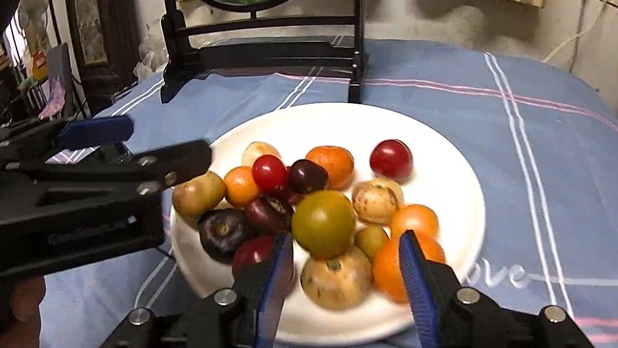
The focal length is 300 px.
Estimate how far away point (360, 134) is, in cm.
31.7
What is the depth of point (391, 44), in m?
0.568
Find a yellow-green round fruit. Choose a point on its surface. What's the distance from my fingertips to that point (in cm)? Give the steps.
Where the fingertips would meet: at (350, 246), depth ≈ 12.9 cm
Yellow-green round fruit: at (322, 222), depth ≈ 16.9 cm
Ahead = object depth − fingertip depth = 16.9 − 12.9 = 4.0 cm
Right of the fingertips ≈ -1.5 cm
Down from the fingertips ≈ -0.3 cm
Straight-line distance = √(ahead² + right² + down²) = √(4.0² + (-1.5)² + (-0.3)²) = 4.3 cm
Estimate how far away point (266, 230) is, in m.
0.205
